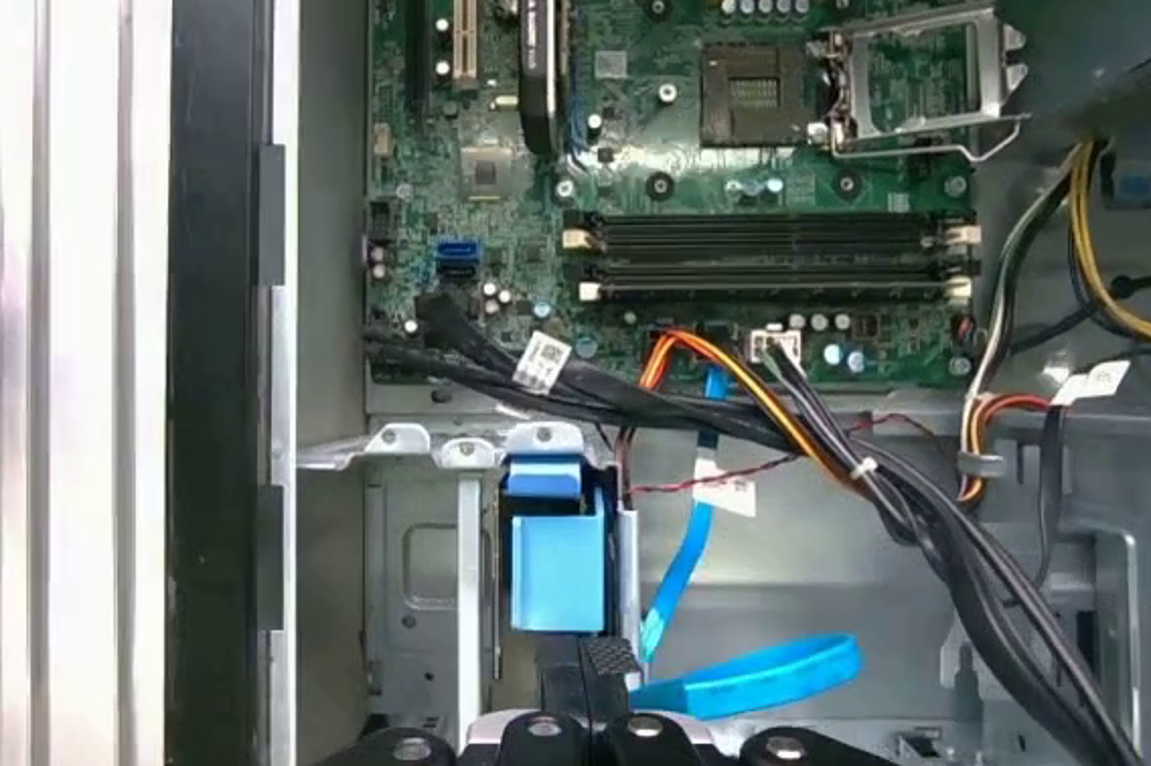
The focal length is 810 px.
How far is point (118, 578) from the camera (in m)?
0.353
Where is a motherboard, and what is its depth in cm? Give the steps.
Pixel: (606, 86)
Endpoints: (369, 127), (916, 127)
Size in pixels = 916 - 369 = 547 px
Actual size: about 21.6 cm
Distance = focal length * actual size / size in pixels = 810 * 21.6 / 547 = 32.0 cm
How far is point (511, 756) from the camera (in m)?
0.107
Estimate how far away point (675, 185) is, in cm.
32.6
